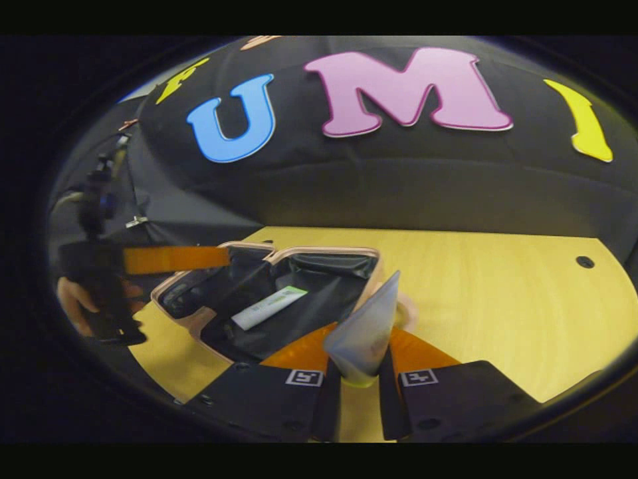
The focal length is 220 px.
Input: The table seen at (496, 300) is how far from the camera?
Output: The camera is separated from the table seen at (496, 300) by 239mm.
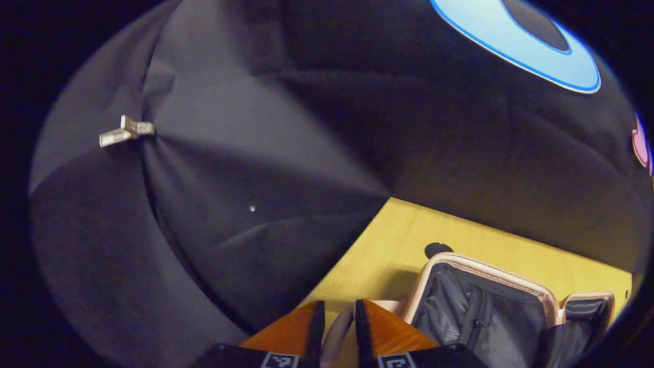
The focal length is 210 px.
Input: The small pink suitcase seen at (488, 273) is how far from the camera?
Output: The camera is separated from the small pink suitcase seen at (488, 273) by 163mm.
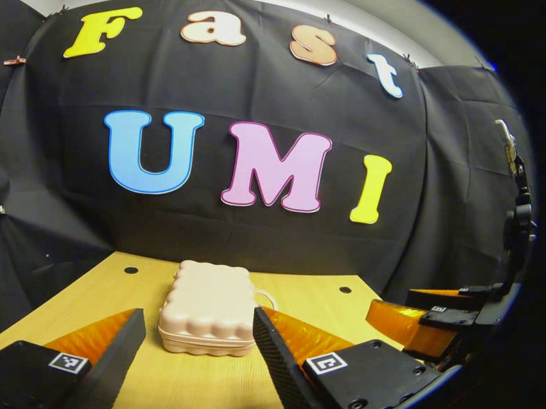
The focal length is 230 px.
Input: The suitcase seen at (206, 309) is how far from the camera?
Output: The camera is separated from the suitcase seen at (206, 309) by 457mm.
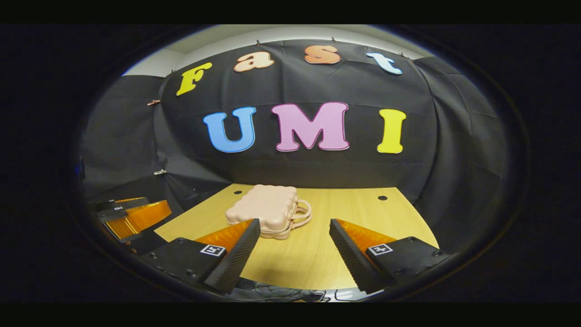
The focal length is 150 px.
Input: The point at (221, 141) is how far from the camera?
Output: The camera is separated from the point at (221, 141) by 771mm.
